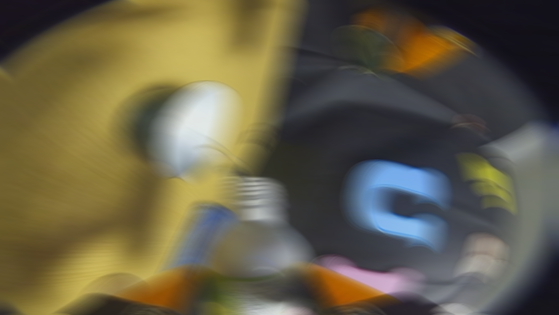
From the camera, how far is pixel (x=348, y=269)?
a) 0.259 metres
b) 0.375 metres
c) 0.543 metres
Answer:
b)
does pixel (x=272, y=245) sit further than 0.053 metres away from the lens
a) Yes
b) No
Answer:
a)
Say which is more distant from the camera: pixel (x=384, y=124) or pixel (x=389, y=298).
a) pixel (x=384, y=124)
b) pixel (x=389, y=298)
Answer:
a)
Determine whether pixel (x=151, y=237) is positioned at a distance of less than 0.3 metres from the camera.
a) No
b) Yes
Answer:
b)
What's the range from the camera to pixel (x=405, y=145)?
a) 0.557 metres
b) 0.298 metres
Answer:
a)
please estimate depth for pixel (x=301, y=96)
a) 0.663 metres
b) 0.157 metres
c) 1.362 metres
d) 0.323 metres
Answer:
a)
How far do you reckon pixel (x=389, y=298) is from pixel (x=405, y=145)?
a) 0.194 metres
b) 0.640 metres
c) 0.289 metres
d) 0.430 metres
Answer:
b)
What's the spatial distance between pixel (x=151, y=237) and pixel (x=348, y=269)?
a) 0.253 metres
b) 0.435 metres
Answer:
b)
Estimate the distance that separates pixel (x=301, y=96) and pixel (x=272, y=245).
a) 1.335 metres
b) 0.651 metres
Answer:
b)
